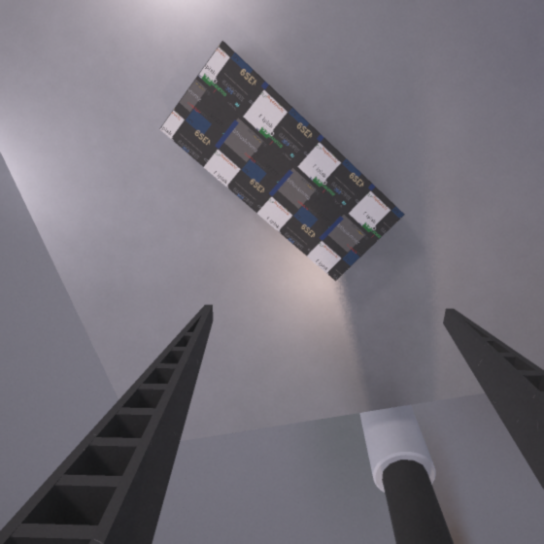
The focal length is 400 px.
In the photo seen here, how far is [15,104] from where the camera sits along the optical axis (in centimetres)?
44.2

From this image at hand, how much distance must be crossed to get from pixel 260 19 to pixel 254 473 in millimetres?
1898

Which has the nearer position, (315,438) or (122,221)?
(122,221)

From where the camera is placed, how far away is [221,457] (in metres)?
1.844

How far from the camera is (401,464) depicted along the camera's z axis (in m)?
0.562

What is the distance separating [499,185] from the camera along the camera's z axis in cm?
44.3

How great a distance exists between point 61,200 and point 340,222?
0.333 meters

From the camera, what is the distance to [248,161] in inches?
15.33

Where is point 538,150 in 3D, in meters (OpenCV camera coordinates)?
(0.285, -0.130, 0.427)

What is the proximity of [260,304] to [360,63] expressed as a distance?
11.64 inches

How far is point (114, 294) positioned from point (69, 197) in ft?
0.433

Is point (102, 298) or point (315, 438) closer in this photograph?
point (102, 298)

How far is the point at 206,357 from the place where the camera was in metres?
0.550

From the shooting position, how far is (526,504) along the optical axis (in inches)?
72.45

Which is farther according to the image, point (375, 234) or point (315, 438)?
point (315, 438)

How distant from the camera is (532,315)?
0.498 meters

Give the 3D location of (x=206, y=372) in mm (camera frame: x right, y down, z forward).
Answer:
(-92, 141, 560)
